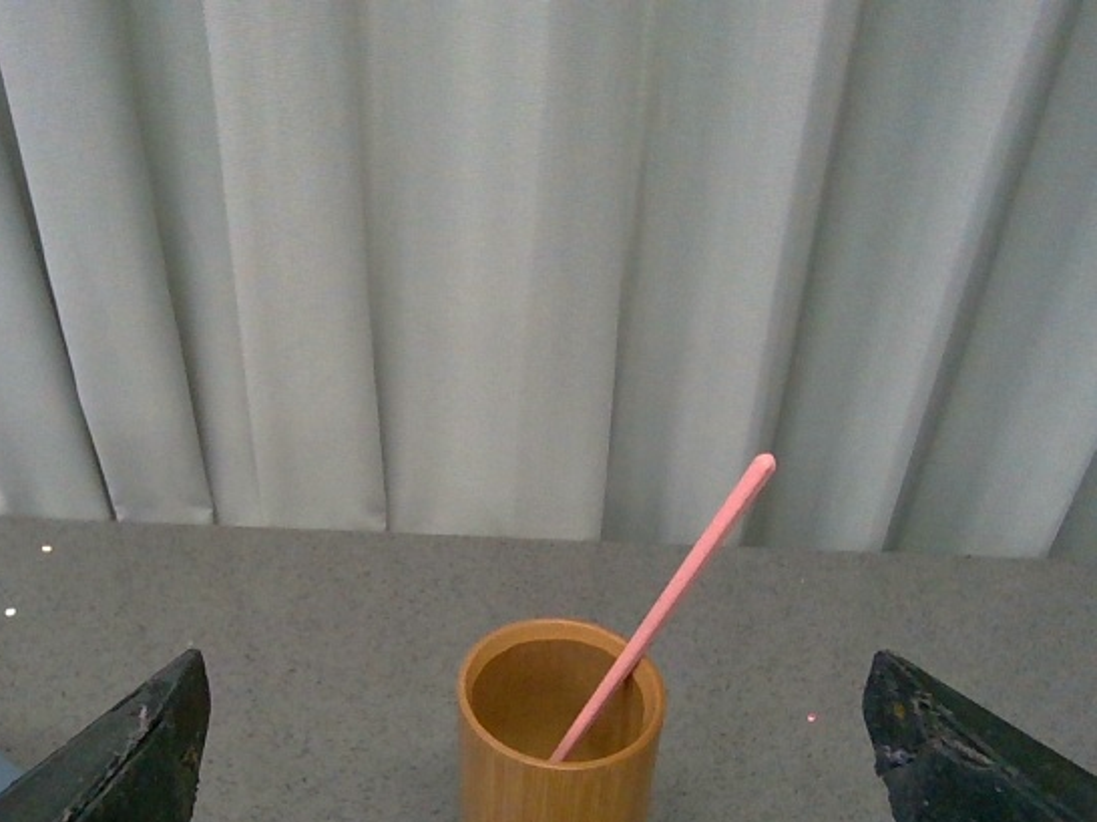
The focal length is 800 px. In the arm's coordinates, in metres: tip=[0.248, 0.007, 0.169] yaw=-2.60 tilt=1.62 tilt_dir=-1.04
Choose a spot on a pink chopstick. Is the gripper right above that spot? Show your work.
Pink chopstick: pixel (760, 471)
Going straight down, the gripper lands: below the picture
Offset right in the picture ≈ 0.104 m
Offset up in the picture ≈ 0.189 m
Picture right, in the arm's axes = (cos(yaw), sin(yaw)) = (cos(-2.60), sin(-2.60)) = (-0.857, -0.516)
Picture up, in the arm's axes = (-sin(yaw), cos(yaw)) = (0.516, -0.857)
Move = offset right × picture right + offset up × picture up = 0.104 × (-0.857, -0.516) + 0.189 × (0.516, -0.857) = (0.008, -0.216) m
New position = tip + move = (0.248, 0.007) + (0.008, -0.216) = (0.256, -0.209) m
Distance to move = √(0.008² + (-0.216)²) = 0.216 m
Lined up (within 0.02 m)? 0.216 ≥ 0.02, so no
